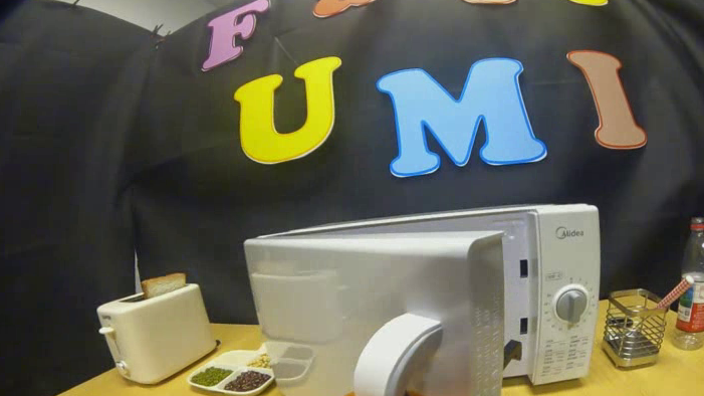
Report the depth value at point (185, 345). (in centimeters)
49

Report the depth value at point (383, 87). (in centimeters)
75

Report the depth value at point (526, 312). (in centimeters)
29

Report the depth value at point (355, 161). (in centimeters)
74

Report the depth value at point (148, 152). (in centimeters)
97

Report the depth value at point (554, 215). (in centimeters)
28

